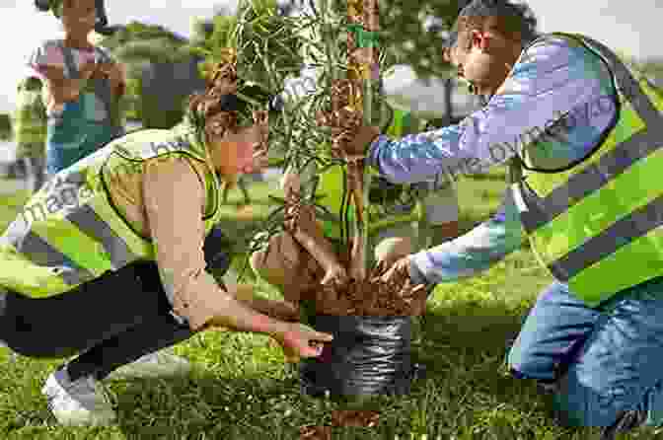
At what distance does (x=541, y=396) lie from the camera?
2193mm

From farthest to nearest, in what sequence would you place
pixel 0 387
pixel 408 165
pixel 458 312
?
pixel 458 312, pixel 0 387, pixel 408 165

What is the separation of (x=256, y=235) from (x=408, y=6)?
237 inches

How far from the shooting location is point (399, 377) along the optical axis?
2.13m

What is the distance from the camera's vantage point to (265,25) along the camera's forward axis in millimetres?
1953

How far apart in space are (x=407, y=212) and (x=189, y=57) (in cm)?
1091

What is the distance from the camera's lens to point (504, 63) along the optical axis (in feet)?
6.36

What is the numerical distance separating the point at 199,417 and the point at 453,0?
21.3ft

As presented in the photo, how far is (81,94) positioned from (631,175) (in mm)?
2562

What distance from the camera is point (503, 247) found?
7.13 ft

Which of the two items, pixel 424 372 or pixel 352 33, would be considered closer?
pixel 352 33

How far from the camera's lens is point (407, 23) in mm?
8047

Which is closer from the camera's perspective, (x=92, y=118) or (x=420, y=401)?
(x=420, y=401)

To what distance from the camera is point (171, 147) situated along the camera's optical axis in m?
1.76

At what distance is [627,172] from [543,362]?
707 mm

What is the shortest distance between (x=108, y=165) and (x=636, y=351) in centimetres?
153

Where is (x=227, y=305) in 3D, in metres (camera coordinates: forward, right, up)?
(1.84, -0.27, -0.22)

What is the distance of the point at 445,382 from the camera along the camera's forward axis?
219cm

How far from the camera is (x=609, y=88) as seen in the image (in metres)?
1.81

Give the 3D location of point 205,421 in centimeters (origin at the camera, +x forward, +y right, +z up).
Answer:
(204, -37, -59)

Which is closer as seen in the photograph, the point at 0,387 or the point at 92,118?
the point at 0,387

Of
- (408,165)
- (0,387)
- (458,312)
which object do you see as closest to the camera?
(408,165)

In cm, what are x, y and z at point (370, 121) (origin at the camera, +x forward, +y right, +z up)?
(205, 11, 29)
